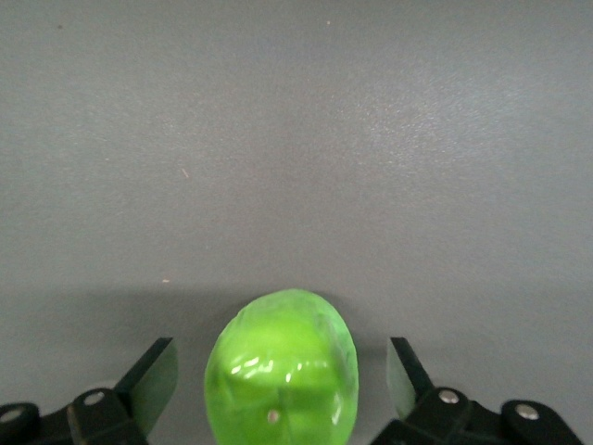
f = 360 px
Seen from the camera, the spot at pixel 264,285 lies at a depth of 21 cm.
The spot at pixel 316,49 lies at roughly 21 cm from the camera.
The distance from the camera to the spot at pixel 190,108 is 21 cm.
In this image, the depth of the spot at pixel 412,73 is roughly 20 cm.
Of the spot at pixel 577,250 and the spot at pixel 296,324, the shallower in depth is the spot at pixel 296,324.
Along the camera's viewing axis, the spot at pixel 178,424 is 21 cm out.
